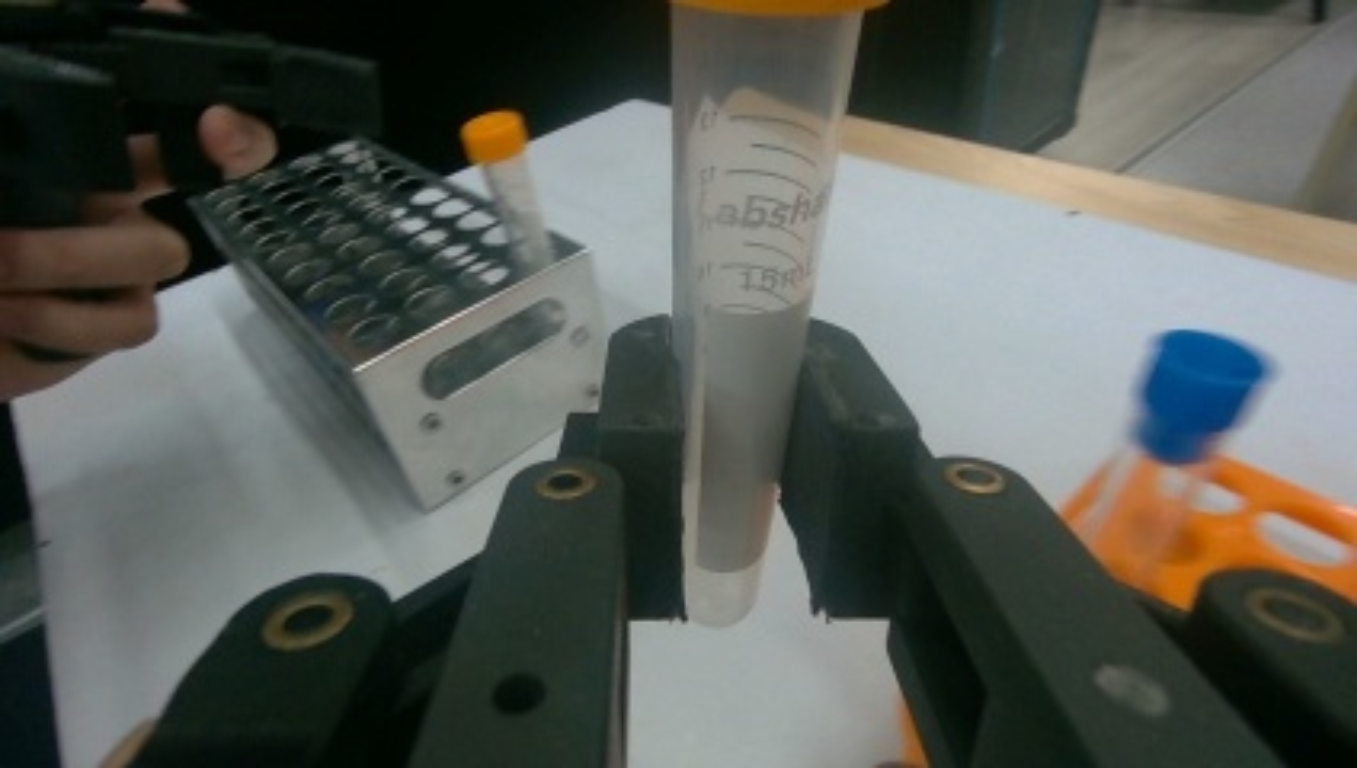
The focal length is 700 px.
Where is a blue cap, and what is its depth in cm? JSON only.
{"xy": [1204, 376], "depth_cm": 10.9}
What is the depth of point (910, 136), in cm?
55.2
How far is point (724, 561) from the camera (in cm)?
10.2
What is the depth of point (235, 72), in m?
0.217
